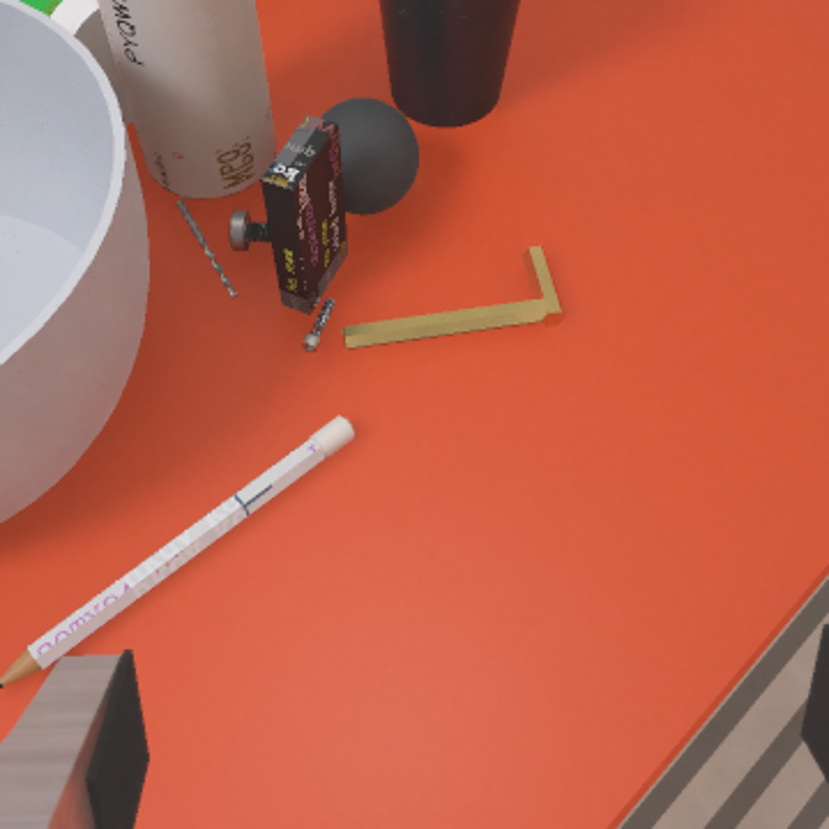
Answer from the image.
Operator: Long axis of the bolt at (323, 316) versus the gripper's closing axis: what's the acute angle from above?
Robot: roughly 68°
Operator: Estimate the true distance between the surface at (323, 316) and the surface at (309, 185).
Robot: roughly 2 inches
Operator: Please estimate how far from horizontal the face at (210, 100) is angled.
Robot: roughly 90°
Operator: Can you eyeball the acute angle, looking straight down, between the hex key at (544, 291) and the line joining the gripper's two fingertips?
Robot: roughly 6°
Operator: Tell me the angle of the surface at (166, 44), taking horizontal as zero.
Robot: roughly 90°
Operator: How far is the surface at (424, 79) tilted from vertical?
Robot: roughly 5°
